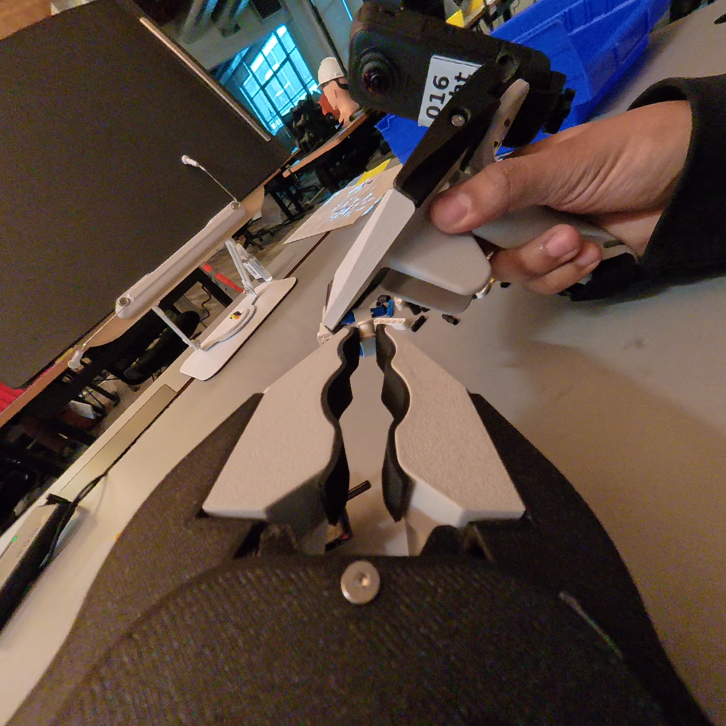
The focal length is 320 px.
Operator: Please verify whether the lens is less than 36 cm from the spot at column 618, row 333.
Robot: yes
Operator: Please determine how far apart the spot at column 39, row 432 and the spot at column 618, row 333 are.
Robot: about 363.5 cm
Operator: Give me the range from the camera to the spot at column 39, row 432.
Robot: about 258.0 cm
Operator: Compared with the spot at column 54, row 670, is the spot at column 328, row 62 closer to the camera?
Robot: no
Operator: How far is the spot at column 31, row 437 from me, looking through this camera?
Robot: about 244.1 cm
